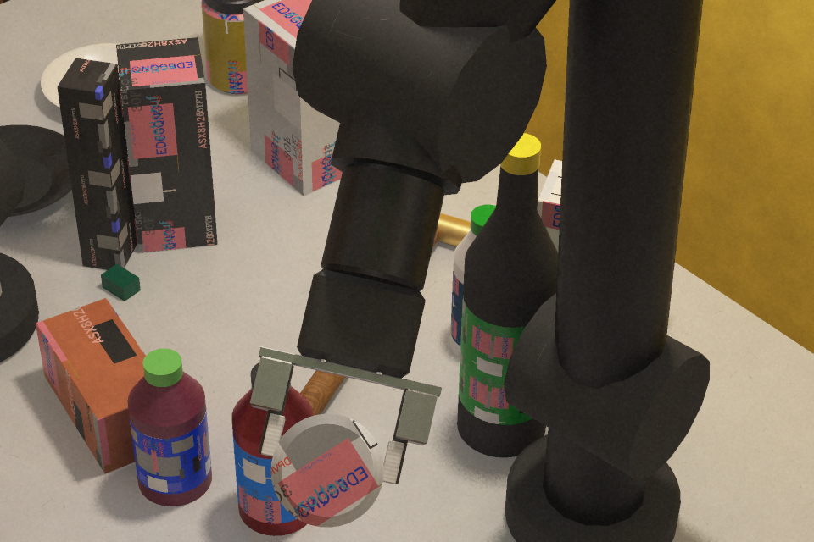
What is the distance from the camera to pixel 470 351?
1429 mm

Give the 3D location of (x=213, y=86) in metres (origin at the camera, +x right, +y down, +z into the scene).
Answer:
(-0.206, -0.196, 1.885)

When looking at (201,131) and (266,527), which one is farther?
(201,131)

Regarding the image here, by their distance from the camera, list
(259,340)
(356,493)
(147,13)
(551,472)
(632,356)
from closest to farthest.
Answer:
(356,493)
(632,356)
(551,472)
(259,340)
(147,13)

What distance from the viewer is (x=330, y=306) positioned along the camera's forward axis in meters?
1.05

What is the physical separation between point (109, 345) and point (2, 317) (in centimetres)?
12.8

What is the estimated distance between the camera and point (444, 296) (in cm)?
163.9

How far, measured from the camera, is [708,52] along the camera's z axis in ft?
6.07

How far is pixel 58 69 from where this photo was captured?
187.5cm

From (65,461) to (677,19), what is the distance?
0.69 m

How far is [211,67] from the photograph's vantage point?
1.86 metres

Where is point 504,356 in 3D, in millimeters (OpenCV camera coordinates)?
(77, 68, 1410)

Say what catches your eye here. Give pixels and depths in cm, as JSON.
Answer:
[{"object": "box", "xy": [98, 163], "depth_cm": 157.4}, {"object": "bottle", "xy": [503, 306], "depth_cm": 137.5}]

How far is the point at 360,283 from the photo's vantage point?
1.06m

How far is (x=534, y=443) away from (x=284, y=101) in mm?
449

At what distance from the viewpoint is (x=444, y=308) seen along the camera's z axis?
1627 mm

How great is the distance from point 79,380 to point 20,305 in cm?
14.7
